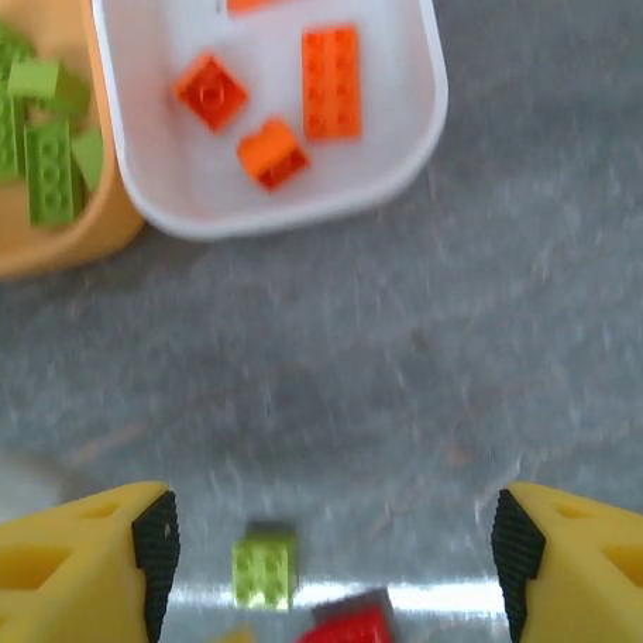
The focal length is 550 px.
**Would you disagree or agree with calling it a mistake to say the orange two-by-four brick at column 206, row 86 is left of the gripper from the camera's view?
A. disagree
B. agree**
A.

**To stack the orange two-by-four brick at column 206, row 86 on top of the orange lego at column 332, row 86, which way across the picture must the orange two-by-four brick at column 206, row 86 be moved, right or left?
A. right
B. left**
A.

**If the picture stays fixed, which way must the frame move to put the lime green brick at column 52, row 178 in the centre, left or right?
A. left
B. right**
A.

